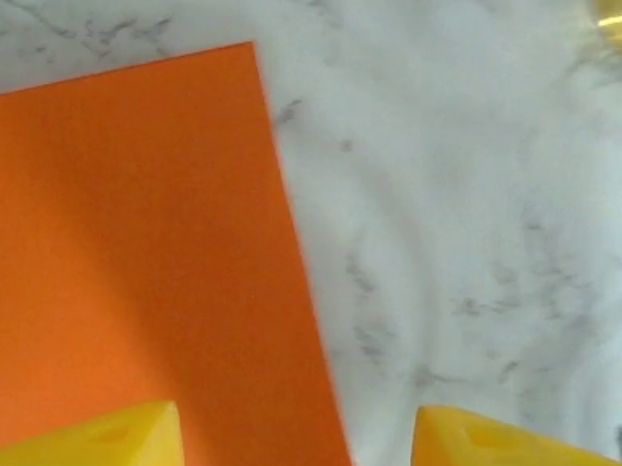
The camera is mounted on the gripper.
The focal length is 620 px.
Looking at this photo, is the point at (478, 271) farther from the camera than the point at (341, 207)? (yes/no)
yes

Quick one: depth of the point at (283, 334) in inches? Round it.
That's 6in.

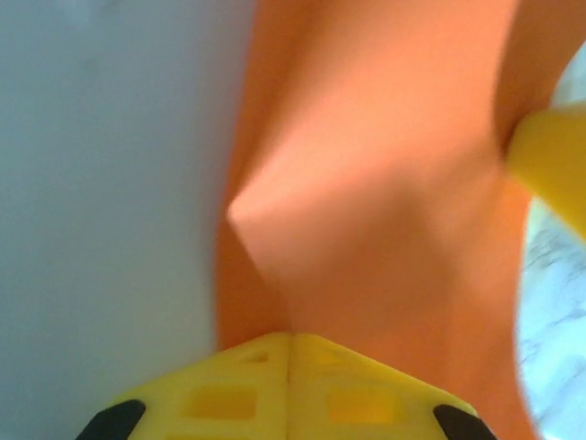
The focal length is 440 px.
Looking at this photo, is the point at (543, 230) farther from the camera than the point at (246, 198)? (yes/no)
yes

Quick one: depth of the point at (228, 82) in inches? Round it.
That's 3in.

